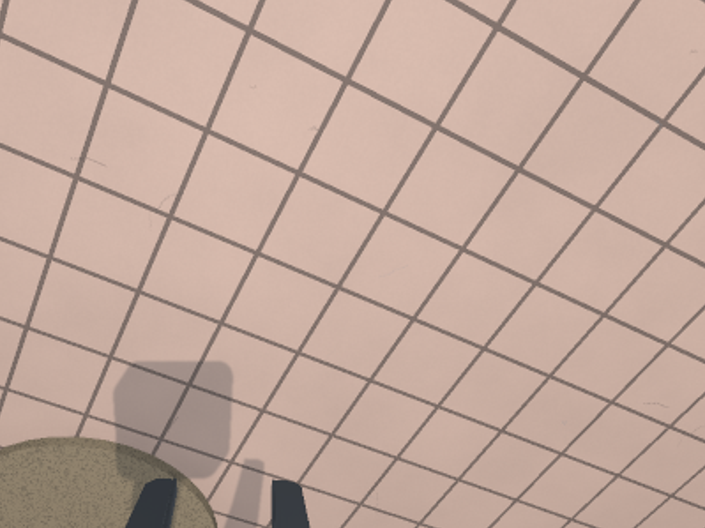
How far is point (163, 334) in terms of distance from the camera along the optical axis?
15.9 cm

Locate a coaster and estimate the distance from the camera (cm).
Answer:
[69, 523], 18.6 cm

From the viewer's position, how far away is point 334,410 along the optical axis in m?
0.181

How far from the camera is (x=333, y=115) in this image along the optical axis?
13.7cm

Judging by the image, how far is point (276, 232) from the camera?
14.9 cm

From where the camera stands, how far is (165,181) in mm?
138

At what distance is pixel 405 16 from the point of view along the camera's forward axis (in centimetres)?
12.9

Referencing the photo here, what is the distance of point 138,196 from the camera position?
0.139 metres

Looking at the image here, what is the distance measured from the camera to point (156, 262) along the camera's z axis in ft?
0.487

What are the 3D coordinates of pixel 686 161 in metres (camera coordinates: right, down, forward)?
(0.085, -0.027, 0.157)

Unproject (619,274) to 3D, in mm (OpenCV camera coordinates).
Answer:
(75, 3, 171)
